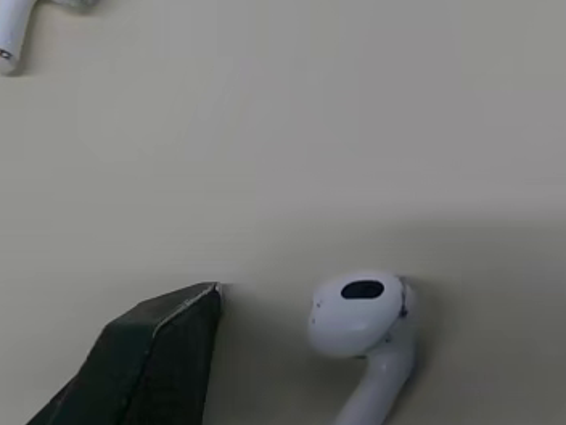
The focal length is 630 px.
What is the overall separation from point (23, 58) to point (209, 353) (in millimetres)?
67

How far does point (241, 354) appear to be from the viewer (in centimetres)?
9.8

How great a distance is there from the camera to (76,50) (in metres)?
0.123

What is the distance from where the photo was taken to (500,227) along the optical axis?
10.0 cm

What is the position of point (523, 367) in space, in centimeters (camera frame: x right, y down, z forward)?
(3.7, 2.4, 9.3)

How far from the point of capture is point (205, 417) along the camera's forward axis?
0.096m

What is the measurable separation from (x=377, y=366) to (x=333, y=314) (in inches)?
0.41

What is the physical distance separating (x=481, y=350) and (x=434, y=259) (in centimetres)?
1.6

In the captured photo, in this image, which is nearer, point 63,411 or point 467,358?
point 63,411

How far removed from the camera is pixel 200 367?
91 mm

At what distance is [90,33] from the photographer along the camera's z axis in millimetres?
124

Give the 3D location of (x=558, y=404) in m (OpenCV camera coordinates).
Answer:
(0.042, 0.029, 0.090)

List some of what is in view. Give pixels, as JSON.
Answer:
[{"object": "bench", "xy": [521, 41]}]

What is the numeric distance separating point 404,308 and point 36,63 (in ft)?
0.266

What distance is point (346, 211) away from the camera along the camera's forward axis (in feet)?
0.339

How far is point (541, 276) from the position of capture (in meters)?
0.097
